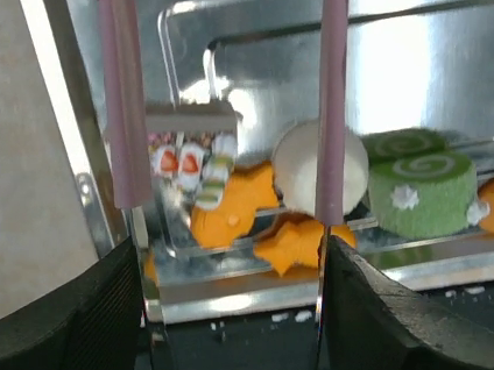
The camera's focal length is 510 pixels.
### Can you work out the 3D position of the white round pastry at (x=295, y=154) relative to the camera? Please use x right, y down, z forward and give the numbers in cm.
3.5, -1.6, 28.6

### Work out the vector from the gripper's fingertips to the green swirl roll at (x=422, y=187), giving x, y, z in cm along the camera axes x right, y down, z forward.
10.3, -1.6, 12.4

